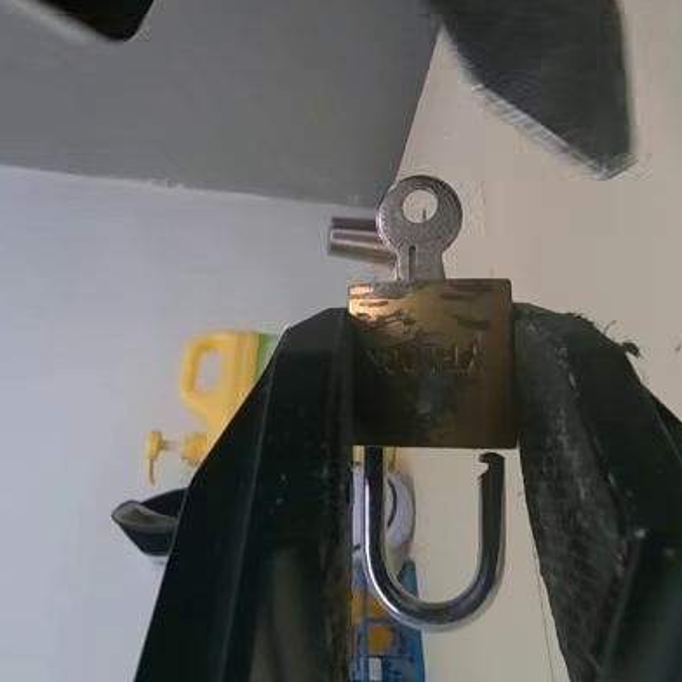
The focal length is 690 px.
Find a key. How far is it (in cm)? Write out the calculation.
Pixel: (413, 235)
Endpoints: (376, 227), (461, 227)
Size in pixels = 461 - 376 = 85 px
Physical size ≈ 1.4 cm
Depth = focal length × physical size / size in pixels = 690 × 1.4 / 85 = 11.4 cm
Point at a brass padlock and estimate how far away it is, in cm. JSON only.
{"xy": [430, 362], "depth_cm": 9.4}
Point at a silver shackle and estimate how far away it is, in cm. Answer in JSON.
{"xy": [491, 529], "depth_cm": 10.4}
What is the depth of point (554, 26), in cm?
10.9
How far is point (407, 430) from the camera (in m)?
0.093
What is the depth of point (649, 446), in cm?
6.6
